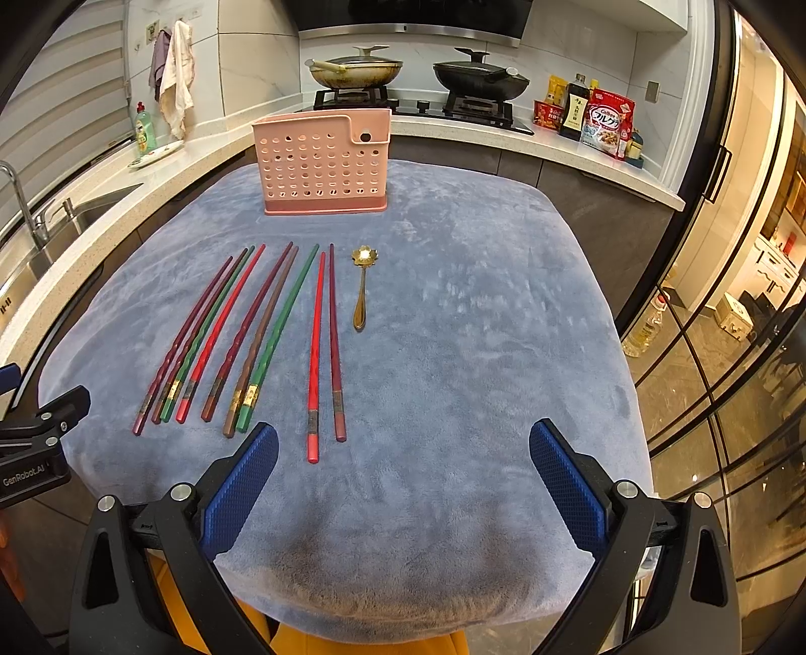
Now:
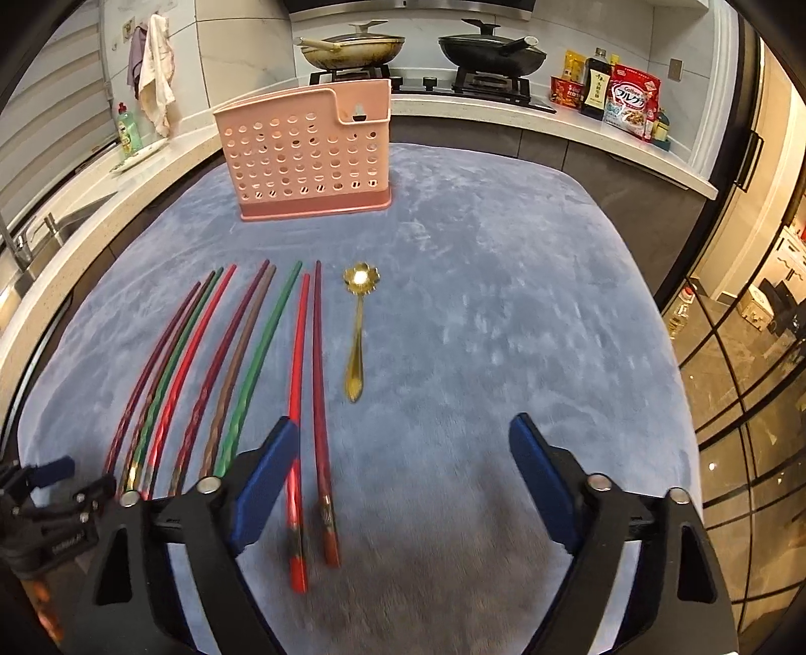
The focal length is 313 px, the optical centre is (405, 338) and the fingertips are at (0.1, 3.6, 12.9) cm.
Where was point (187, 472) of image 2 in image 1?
[226, 381]
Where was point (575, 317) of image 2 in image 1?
[524, 289]
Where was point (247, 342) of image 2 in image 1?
[277, 297]
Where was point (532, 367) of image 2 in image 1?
[487, 317]
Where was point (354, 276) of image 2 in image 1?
[359, 255]
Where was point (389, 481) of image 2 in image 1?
[384, 382]
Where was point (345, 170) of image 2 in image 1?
[353, 179]
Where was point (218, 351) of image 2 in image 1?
[254, 302]
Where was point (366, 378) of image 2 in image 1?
[368, 318]
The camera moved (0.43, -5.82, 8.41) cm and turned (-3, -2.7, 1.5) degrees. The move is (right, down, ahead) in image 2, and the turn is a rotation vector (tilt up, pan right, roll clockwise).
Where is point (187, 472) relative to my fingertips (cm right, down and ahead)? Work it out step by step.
In image 1: (226, 381)
Lens distortion: too large to triangulate
Estimated depth ≈ 15.3 cm
Right of the camera ≈ -14.1 cm
Down from the camera ≈ 8.7 cm
Offset = (right, down, depth) − fingertips = (-14.1, 8.7, 15.3) − (0.1, 3.6, 12.9) = (-14.2, 5.1, 2.4) cm
Between the fingers? no
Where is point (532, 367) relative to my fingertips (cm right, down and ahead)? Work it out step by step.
In image 1: (487, 317)
Lens distortion: small
With the camera's turn undone = (487, 317) rotated by (3, 2.7, -1.5) degrees = (503, 298)
Disparity in y = 298 − 367 = -69 px
Pixels from centre = 298 − 338 = -40 px
Depth = (focal length × move down − pixels from centre × move ahead) ÷ disparity = (313 × (-5.82) − (-40) × 8.41) ÷ (-69) = (-1821.66 − (-336.4)) ÷ (-69) = -1485.26 ÷ (-69) = 21.5 cm
Right of the camera ≈ 9.3 cm
Down from the camera ≈ 2.1 cm
Offset = (right, down, depth) − fingertips = (9.3, 2.1, 21.5) − (0.1, 3.6, 12.9) = (9.2, -1.5, 8.6) cm
Between the fingers? no
